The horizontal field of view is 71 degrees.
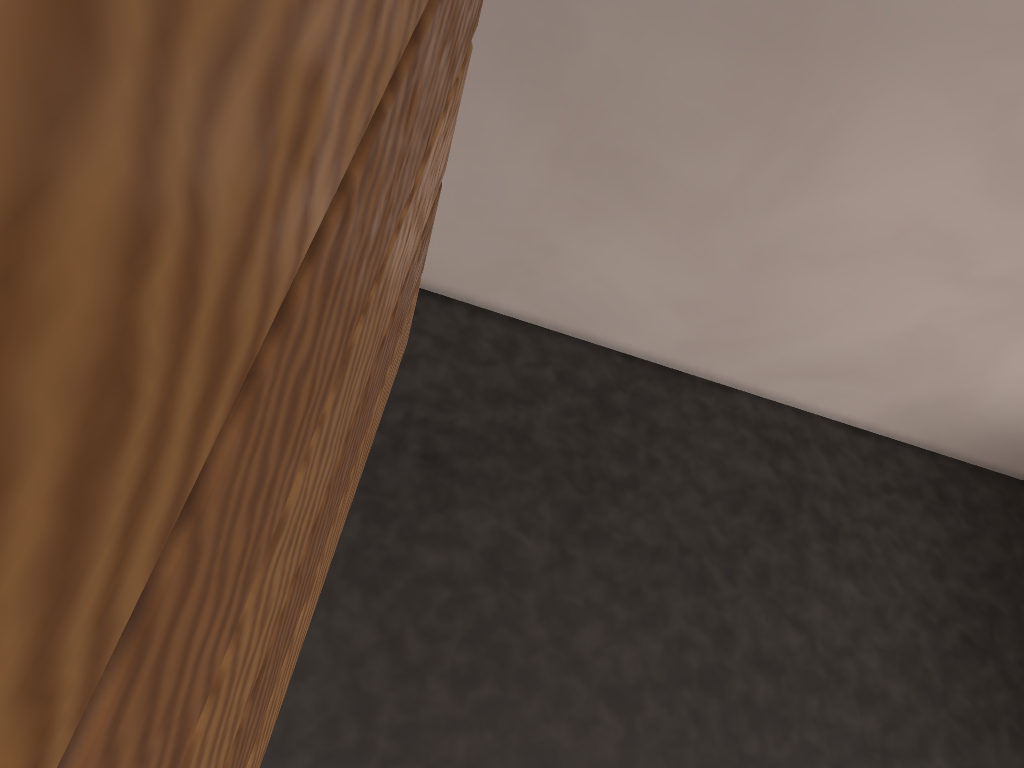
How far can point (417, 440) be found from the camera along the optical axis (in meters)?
1.488

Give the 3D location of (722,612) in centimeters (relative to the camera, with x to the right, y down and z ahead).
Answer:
(43.2, 46.9, 146.5)

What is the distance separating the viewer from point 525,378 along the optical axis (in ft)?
5.349

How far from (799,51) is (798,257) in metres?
0.429

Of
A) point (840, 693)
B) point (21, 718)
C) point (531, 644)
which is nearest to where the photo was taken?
point (21, 718)

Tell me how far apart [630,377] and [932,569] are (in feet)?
2.684

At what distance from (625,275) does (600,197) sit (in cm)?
21.6

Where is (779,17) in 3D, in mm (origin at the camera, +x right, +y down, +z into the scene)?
(381, -521, 1016)

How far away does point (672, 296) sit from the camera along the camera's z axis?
153.8cm

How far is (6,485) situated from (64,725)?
104mm

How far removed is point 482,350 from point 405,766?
33.51 inches

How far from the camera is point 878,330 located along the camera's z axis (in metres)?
1.500

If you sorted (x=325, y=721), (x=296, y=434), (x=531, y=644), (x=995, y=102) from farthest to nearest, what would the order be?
1. (x=531, y=644)
2. (x=325, y=721)
3. (x=995, y=102)
4. (x=296, y=434)

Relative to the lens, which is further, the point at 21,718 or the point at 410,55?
the point at 410,55

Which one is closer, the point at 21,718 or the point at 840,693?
the point at 21,718

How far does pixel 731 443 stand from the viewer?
66.20 inches

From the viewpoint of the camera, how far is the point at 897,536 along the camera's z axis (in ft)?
5.466

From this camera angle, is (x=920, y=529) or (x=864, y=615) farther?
(x=920, y=529)

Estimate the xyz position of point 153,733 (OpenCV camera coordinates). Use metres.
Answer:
(-0.150, 0.146, 0.299)

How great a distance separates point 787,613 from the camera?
1.499m

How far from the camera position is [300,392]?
1.292ft

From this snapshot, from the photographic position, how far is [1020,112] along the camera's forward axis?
1.060m

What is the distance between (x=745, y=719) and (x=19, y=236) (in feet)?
4.968
